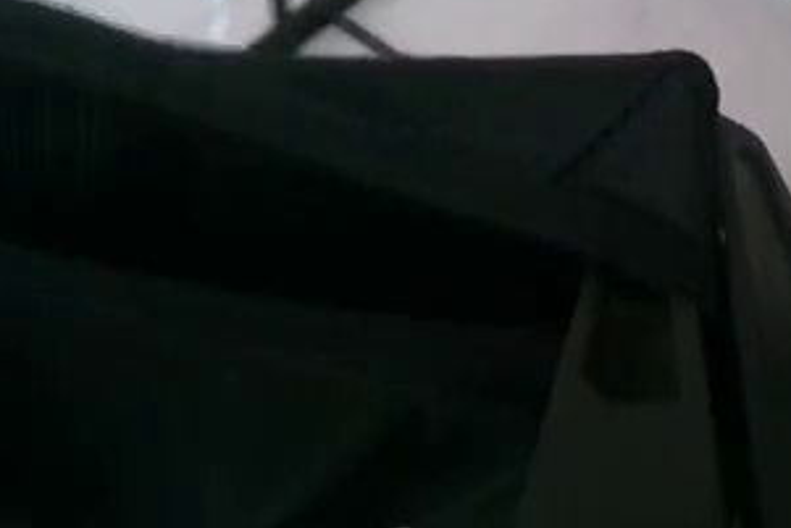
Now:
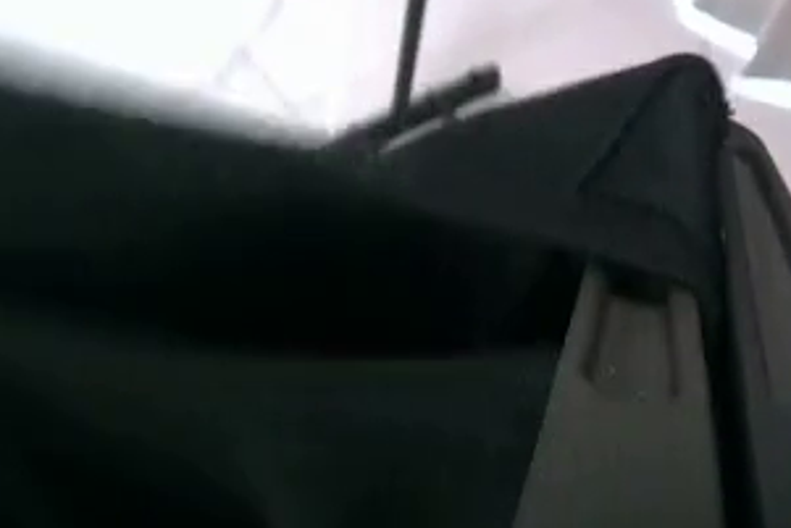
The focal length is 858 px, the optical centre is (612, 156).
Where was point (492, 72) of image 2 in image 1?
out of view
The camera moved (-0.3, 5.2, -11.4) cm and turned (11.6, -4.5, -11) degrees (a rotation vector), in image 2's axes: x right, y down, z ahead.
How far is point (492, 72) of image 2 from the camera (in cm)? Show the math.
In image 1: out of view, so can't triangulate
Estimated depth ≈ 139.6 cm
